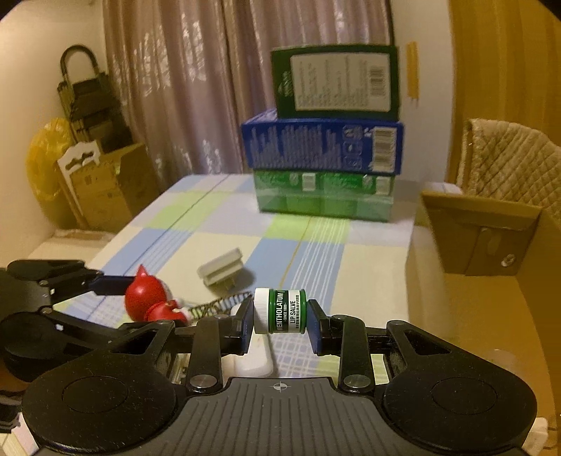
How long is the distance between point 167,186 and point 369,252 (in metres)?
1.788

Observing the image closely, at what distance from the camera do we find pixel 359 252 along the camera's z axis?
0.406m

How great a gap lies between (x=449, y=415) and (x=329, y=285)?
1.057 ft

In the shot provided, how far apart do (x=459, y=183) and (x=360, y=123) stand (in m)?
0.374

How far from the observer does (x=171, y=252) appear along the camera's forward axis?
0.464 metres

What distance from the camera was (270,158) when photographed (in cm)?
45.7

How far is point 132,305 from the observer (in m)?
0.192

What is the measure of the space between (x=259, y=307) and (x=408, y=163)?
1.120 meters

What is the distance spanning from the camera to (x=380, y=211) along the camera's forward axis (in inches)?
17.65

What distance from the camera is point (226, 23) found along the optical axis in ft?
3.438

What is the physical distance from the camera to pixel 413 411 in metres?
0.043

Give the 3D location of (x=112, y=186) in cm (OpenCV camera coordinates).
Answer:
(-77.5, -25.7, 101.3)

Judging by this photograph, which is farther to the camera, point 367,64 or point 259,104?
point 259,104

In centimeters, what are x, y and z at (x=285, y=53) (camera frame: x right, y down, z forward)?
(0.9, -29.7, 33.6)

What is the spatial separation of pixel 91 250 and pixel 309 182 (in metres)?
1.104

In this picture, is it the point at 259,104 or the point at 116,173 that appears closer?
the point at 116,173

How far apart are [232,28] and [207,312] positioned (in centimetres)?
142.8

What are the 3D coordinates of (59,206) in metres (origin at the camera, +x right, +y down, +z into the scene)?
(-1.320, -0.212, 1.147)

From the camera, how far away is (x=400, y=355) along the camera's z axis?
6.7cm

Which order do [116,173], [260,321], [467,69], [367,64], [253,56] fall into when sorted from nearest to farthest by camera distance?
[260,321]
[367,64]
[467,69]
[116,173]
[253,56]

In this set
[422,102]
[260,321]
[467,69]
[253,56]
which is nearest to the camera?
[260,321]

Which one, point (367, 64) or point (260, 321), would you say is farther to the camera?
point (367, 64)

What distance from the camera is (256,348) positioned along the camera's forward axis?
0.861ft
